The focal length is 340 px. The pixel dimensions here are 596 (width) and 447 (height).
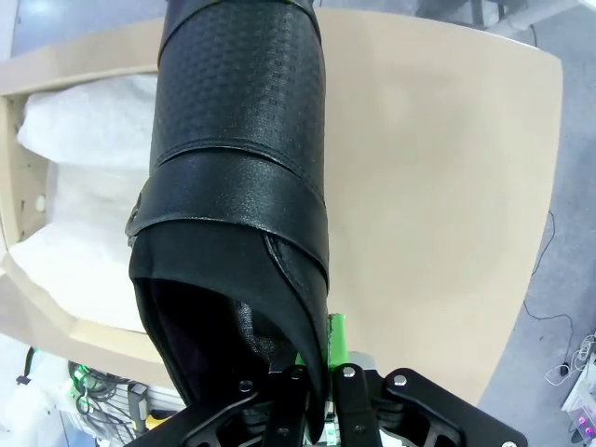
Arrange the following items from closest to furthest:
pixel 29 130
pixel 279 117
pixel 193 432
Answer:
pixel 193 432 < pixel 279 117 < pixel 29 130

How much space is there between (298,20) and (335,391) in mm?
130

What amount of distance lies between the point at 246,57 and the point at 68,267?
0.366 m

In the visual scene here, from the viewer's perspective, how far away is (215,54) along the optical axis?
10.5cm

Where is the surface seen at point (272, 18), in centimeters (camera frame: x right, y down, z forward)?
(-0.6, -7.9, 10.7)

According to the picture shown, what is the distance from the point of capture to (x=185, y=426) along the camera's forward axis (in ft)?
0.260

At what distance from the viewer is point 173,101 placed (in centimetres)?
10.9

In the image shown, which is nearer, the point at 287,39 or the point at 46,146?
the point at 287,39

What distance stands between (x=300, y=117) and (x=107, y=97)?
0.280 meters

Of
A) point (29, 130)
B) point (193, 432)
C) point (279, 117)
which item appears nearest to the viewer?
point (193, 432)

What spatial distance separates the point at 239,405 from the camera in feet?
0.293

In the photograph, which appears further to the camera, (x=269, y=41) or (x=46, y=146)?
(x=46, y=146)

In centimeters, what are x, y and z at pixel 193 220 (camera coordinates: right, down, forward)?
(-2.6, -0.4, 8.9)

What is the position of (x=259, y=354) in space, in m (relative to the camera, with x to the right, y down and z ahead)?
(-0.011, 0.046, 0.124)

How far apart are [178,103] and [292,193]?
0.051 m

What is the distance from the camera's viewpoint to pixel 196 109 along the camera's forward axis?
10.3 centimetres

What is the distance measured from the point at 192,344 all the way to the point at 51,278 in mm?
367

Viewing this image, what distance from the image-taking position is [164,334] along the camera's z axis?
0.340 ft

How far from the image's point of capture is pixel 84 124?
1.005 feet

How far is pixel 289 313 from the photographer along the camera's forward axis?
0.090m

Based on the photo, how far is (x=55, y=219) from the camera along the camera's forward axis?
0.366m

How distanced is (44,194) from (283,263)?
16.91 inches

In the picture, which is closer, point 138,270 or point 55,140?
point 138,270
